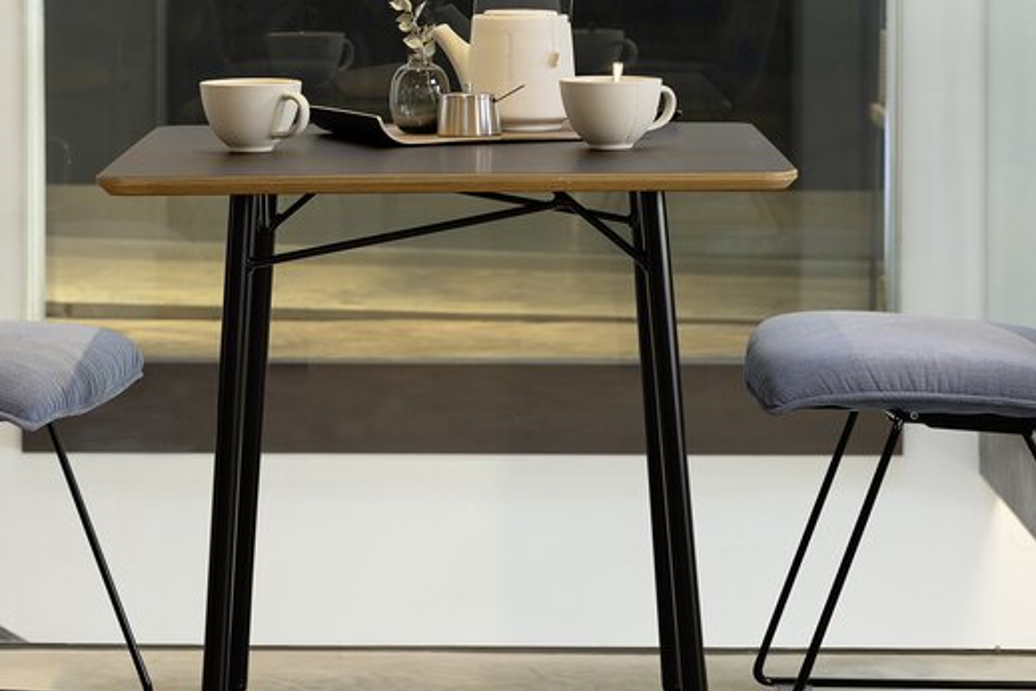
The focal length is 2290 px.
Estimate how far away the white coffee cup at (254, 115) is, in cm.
280.3
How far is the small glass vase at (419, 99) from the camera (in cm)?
299.8
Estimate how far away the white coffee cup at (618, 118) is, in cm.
280.9
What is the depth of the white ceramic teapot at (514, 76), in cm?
303.3
